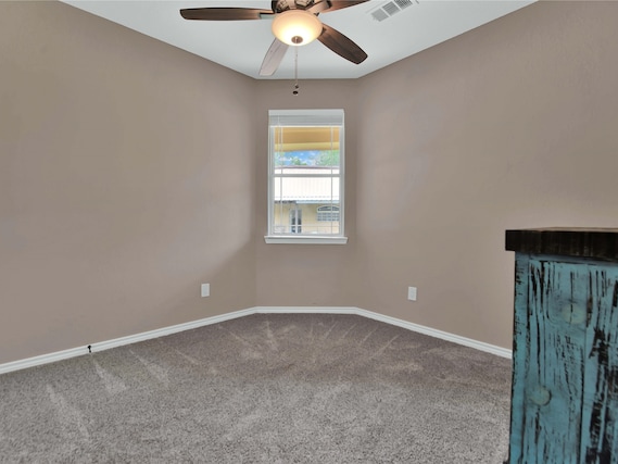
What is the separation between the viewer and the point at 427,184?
286cm

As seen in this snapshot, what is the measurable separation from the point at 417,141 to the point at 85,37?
2.70m

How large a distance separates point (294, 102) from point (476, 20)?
1.69 meters

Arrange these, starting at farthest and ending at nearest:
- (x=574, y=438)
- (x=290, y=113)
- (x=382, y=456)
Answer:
(x=290, y=113)
(x=382, y=456)
(x=574, y=438)

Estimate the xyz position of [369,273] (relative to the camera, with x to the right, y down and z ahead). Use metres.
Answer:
(0.61, 0.42, 3.32)

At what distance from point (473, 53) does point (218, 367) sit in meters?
2.97

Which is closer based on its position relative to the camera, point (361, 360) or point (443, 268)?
point (361, 360)

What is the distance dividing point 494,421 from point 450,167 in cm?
184

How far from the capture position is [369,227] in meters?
3.30

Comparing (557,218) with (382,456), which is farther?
(557,218)

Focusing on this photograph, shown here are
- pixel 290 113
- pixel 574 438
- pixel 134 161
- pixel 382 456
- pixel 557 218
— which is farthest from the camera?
pixel 290 113

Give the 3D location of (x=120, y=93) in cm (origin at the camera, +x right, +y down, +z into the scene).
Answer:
(-146, -106, 251)

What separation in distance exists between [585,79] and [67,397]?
11.7 feet

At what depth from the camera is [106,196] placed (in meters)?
2.46

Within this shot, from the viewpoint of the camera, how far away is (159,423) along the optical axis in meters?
1.57

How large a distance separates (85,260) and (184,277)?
77 cm

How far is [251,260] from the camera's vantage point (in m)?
3.42

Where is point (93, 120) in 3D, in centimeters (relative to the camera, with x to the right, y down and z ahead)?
(-157, -82, 238)

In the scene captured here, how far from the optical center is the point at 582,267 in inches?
14.8

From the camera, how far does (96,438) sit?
1466 millimetres

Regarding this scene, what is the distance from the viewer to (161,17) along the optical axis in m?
2.40

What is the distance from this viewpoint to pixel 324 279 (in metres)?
3.43
